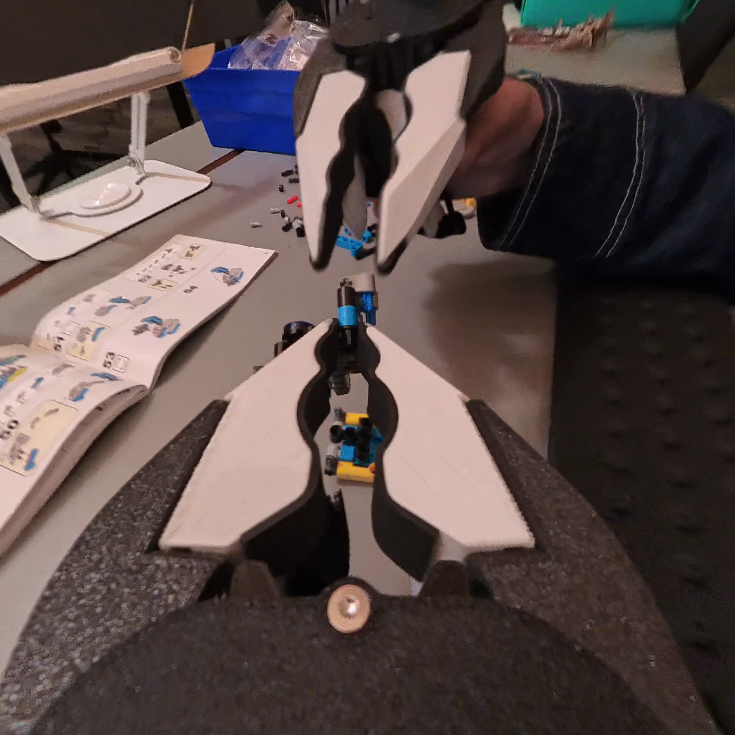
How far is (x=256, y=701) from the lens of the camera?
0.04 m

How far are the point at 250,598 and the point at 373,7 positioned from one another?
0.24 metres

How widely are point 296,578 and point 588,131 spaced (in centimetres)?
30.8

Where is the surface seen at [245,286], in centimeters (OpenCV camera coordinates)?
(-11.2, -7.4, 33.7)

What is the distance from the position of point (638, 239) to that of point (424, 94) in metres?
0.20

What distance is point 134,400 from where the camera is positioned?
0.25 m

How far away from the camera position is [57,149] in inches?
76.65

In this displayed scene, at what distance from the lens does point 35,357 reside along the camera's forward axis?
0.27 m

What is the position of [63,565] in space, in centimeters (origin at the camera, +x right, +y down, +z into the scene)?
(-4.9, 3.1, 5.9)

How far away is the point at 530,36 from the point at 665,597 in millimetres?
1240

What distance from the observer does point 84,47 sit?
0.33 m

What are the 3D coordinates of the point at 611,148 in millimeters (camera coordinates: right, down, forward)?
(154, -139, 246)

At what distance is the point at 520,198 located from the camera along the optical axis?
0.868 feet

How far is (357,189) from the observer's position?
0.19 metres

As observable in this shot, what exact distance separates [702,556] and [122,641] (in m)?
0.21

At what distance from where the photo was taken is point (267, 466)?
7.7cm

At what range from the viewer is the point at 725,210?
0.25 m
